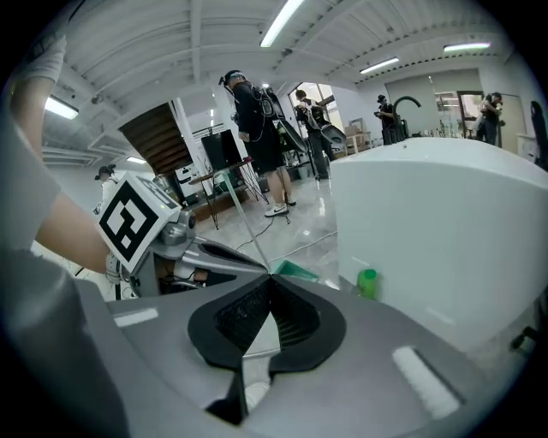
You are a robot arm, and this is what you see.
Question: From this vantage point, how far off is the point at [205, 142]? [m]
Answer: approx. 1.403m

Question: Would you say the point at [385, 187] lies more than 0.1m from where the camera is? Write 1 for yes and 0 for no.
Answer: 1

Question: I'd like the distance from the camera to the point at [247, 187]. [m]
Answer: approx. 2.558m

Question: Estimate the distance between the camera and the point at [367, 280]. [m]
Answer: approx. 0.341m

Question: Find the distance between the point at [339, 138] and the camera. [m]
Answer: approx. 1.751m

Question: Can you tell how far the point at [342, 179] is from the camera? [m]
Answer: approx. 0.358m

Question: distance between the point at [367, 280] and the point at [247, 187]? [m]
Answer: approx. 2.496m

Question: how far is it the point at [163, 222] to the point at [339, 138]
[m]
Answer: approx. 2.386m

